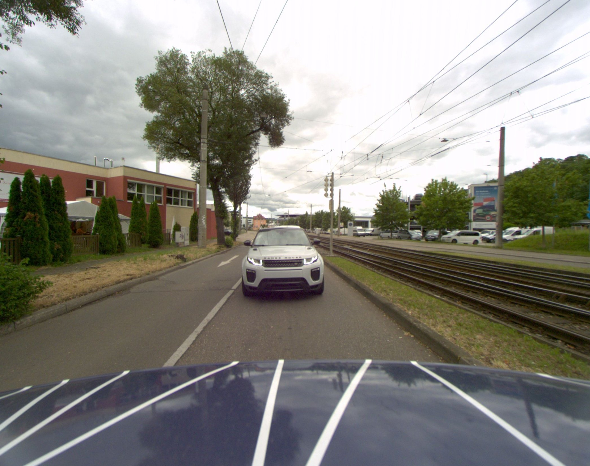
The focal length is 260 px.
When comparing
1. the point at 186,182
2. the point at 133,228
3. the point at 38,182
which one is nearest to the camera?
the point at 38,182

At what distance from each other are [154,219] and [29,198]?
29.9ft

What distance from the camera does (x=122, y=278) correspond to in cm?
780

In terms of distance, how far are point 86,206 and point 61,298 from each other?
41.2 ft

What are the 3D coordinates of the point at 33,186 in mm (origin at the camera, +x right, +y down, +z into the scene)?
(-9611, -1707, 8946)

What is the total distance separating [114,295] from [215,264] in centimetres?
655

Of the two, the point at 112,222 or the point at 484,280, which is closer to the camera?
the point at 484,280

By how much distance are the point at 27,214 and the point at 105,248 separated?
4034mm

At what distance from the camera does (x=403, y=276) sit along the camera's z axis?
9873 millimetres

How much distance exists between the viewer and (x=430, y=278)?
9589 millimetres

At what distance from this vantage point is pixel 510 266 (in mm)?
11999

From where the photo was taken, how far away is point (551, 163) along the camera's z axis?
22518mm

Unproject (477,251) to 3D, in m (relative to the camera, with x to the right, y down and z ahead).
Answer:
(15.76, 1.60, 23.28)

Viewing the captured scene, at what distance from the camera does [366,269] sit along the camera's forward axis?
1134 cm

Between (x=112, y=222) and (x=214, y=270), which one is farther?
(x=112, y=222)

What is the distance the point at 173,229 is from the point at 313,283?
2146 cm

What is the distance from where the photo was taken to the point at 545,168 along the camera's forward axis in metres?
22.3

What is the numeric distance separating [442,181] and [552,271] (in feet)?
88.2

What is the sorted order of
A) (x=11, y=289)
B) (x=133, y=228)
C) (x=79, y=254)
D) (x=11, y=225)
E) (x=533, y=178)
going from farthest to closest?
(x=533, y=178) → (x=133, y=228) → (x=79, y=254) → (x=11, y=225) → (x=11, y=289)

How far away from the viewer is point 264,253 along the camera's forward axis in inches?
244

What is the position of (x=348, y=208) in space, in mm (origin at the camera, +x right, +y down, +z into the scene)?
(13909, -6410, 69179)

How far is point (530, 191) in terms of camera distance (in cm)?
2179

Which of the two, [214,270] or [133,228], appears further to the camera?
[133,228]
